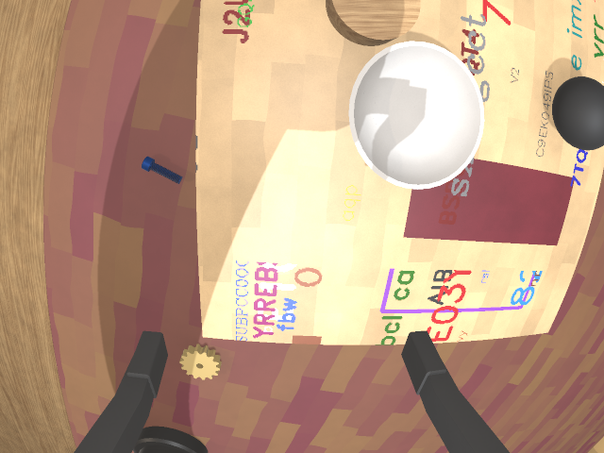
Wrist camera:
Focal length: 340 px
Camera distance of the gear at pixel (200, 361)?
That's 26.6 cm.
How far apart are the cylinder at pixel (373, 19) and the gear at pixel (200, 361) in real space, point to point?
Roughly 28.1 cm.
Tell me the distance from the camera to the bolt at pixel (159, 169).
Somewhere near 20.9 cm.
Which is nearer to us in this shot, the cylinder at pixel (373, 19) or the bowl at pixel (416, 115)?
The closer one is the cylinder.
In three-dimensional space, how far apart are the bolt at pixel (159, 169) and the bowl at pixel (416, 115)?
roughly 17.2 cm
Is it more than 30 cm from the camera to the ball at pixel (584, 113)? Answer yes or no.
no
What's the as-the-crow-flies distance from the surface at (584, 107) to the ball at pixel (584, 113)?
roughly 0.4 cm
